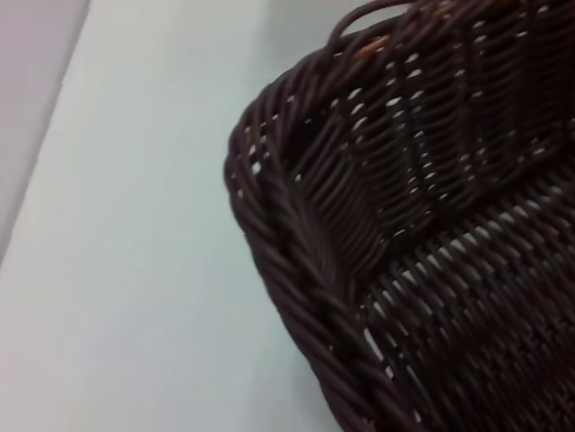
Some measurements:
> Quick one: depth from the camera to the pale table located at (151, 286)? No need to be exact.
Roughly 42 centimeters
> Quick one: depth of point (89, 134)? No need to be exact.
Roughly 47 centimeters
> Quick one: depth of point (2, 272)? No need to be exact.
Roughly 47 centimeters
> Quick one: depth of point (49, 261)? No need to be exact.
Roughly 46 centimeters
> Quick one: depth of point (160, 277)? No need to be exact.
Roughly 41 centimeters
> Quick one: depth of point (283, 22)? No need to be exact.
Roughly 43 centimeters
